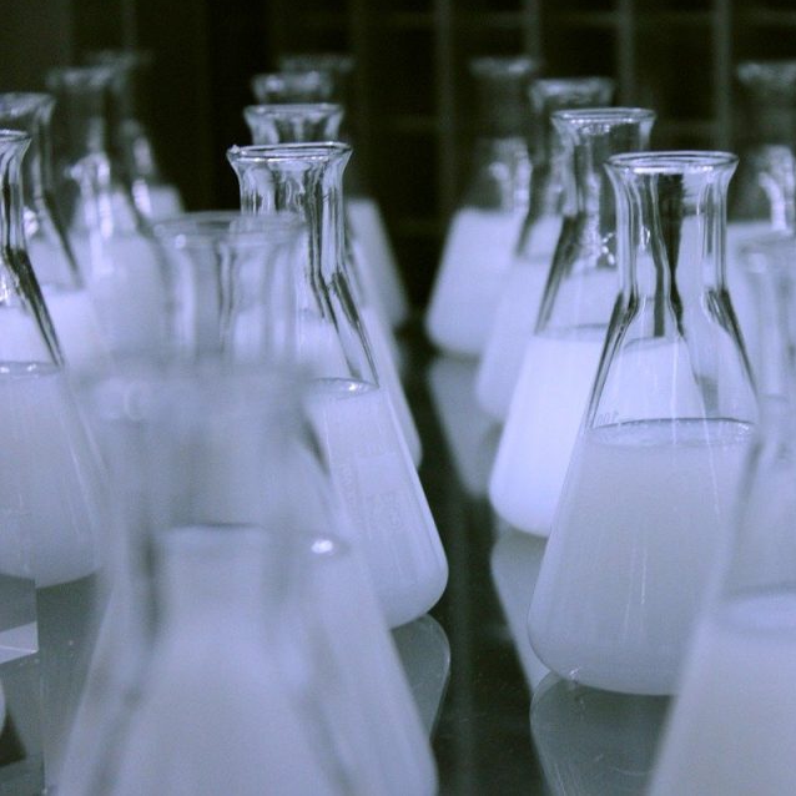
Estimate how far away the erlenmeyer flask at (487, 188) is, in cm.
186.1
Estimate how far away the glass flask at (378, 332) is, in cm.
140.7
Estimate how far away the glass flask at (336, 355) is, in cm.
114.7
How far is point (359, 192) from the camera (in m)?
1.996
